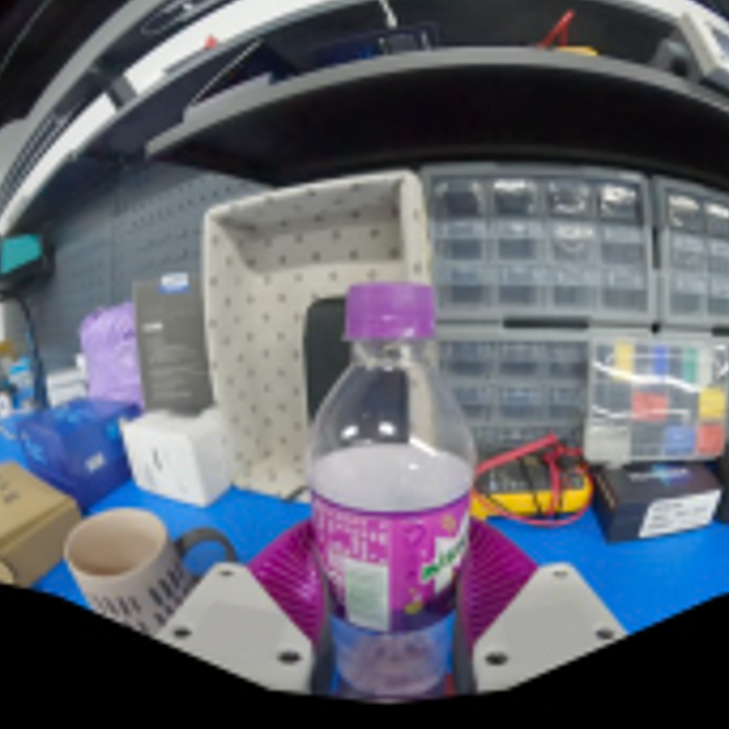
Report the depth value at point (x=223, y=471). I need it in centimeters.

It's about 44.0 cm away.

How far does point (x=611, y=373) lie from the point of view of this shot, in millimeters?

Roughly 321 mm from the viewpoint.

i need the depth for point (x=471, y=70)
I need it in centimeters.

23.1 cm.

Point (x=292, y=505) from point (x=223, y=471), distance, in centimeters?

Estimated: 10.5 cm.

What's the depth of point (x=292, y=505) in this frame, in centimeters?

Estimated at 40.7 cm.

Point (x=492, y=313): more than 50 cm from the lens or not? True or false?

false

